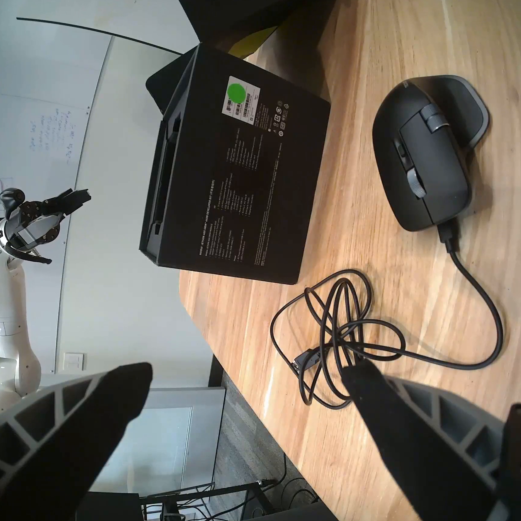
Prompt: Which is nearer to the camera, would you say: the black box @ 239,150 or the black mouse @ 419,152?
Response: black mouse

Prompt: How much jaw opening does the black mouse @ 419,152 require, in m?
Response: 0.063

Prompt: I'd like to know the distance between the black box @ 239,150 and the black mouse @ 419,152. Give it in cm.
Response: 16.3

